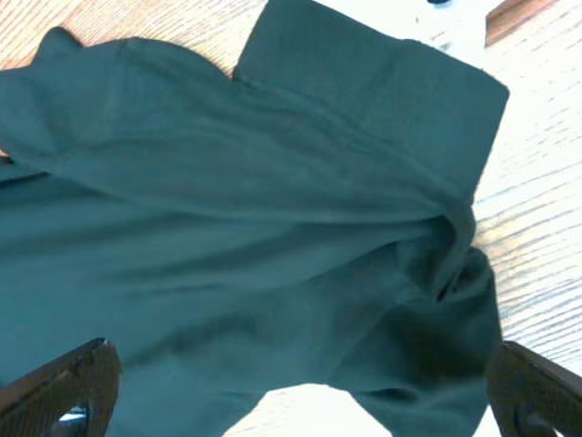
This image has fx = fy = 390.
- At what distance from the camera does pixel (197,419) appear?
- 32.4 centimeters.
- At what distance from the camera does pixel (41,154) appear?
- 34.4 centimeters.
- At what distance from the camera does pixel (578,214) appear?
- 23.5 centimeters.
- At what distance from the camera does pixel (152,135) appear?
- 31.4 centimeters.
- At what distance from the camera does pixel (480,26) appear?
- 23.9 centimeters.
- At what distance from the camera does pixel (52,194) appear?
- 35.0 centimeters.
